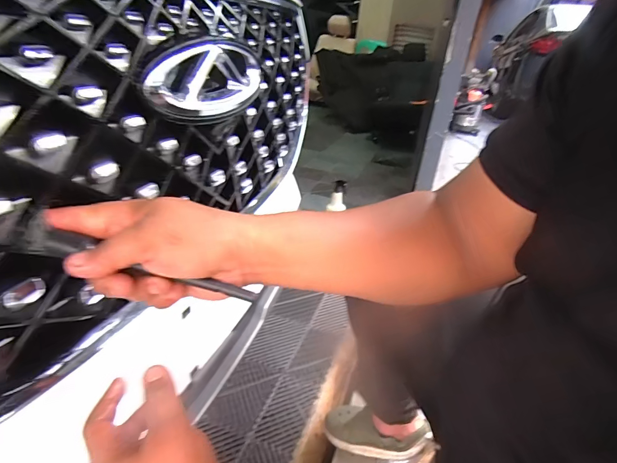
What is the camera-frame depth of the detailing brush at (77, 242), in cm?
27.6
